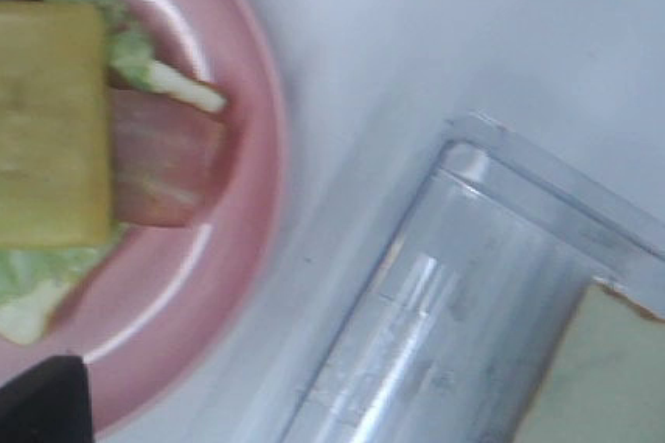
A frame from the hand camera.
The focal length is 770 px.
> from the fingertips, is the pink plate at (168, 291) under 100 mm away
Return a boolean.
False
